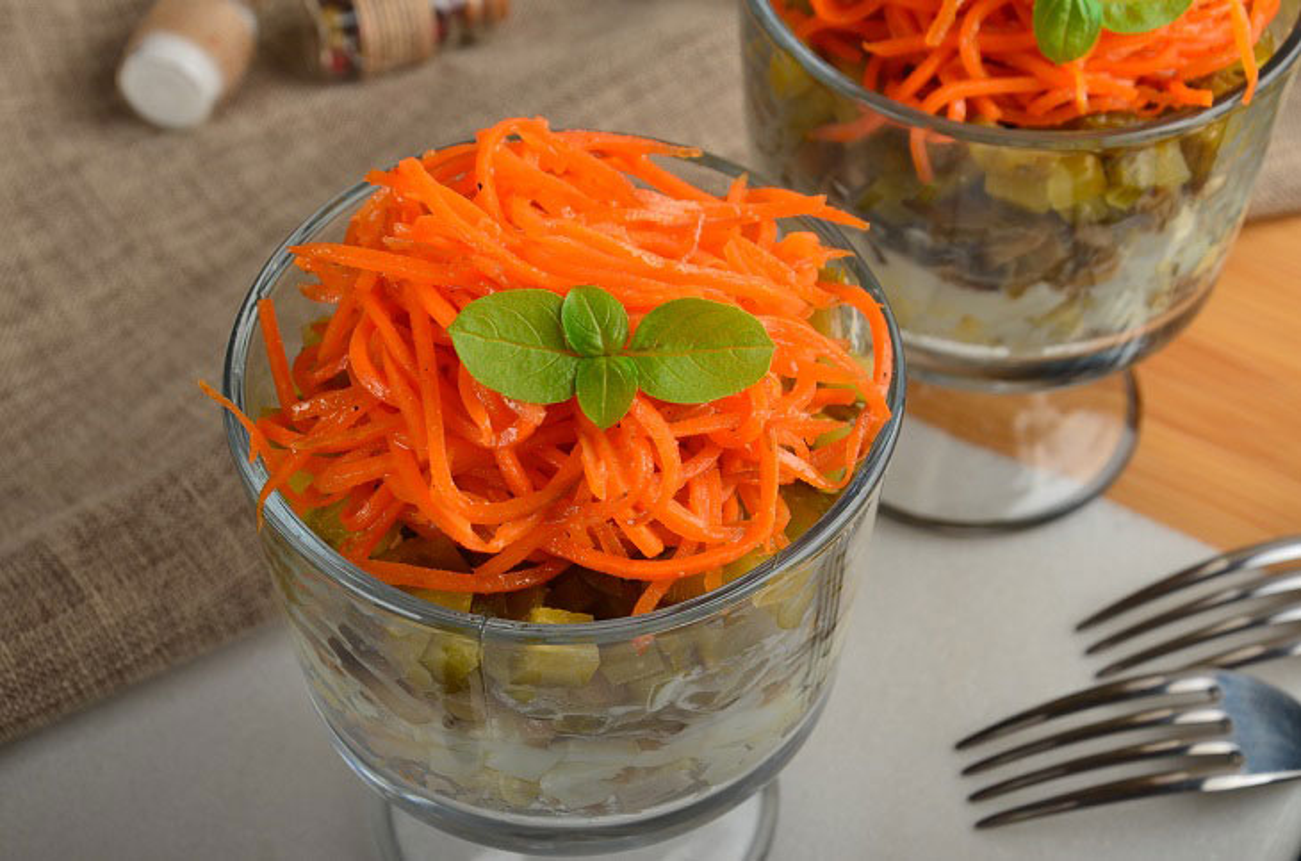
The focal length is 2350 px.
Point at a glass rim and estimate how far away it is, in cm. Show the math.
Pixel: (510, 626)
Opposite edges: (232, 455), (879, 482)
Span in pixels = sqrt((879 - 232)^2 + (482 - 455)^2) = 648 px
Actual span ≈ 8.3 cm
Depth = focal length * actual span / span in pixels = 2350 * 8.3 / 648 = 30.1 cm
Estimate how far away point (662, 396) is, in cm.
30.1
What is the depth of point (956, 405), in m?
0.466
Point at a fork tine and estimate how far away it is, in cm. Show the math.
Pixel: (1116, 760)
Opposite edges: (966, 799), (1230, 742)
Span in pixels = sqrt((1230 - 966)^2 + (799 - 742)^2) = 270 px
Actual span ≈ 4.4 cm
Depth = focal length * actual span / span in pixels = 2350 * 4.4 / 270 = 38.3 cm
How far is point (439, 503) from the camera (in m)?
0.297
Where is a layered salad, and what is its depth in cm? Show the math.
Pixel: (569, 473)
Opposite edges: (548, 815), (590, 136)
Span in pixels = sqrt((590 - 548)^2 + (815 - 136)^2) = 680 px
Actual span ≈ 9.0 cm
Depth = focal length * actual span / span in pixels = 2350 * 9.0 / 680 = 31.1 cm
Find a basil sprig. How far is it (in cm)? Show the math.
Pixel: (605, 348)
Opposite edges: (451, 337), (769, 359)
Span in pixels = sqrt((769 - 451)^2 + (359 - 337)^2) = 319 px
Actual span ≈ 4.1 cm
Depth = focal length * actual span / span in pixels = 2350 * 4.1 / 319 = 30.2 cm
